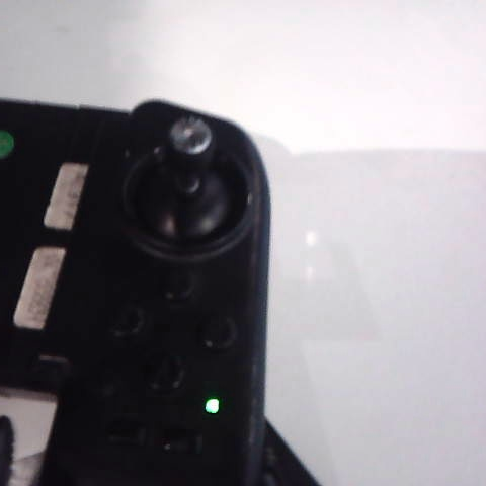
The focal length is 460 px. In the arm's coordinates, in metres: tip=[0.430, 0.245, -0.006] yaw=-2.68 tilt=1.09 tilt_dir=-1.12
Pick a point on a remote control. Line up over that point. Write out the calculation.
Remote control: at (74, 253)
Where the gripper would land: (132, 420)
Offset right in the image ≈ -0.013 m
Offset up in the image ≈ 0.031 m
Image right, in the arm's axes = (cos(yaw), sin(yaw)) = (cos(-2.68), sin(-2.68)) = (-0.895, -0.445)
Image up, in the arm's axes = (-sin(yaw), cos(yaw)) = (0.445, -0.895)
Move = offset right × image right + offset up × image up = -0.013 × (-0.895, -0.445) + 0.031 × (0.445, -0.895) = (0.025, -0.022) m
New position = tip + move = (0.430, 0.245) + (0.025, -0.022) = (0.455, 0.223) m
Distance to move = √(0.025² + (-0.022)²) = 0.033 m
Lined up before the move (within 0.02 m)? 0.033 ≥ 0.02, so no
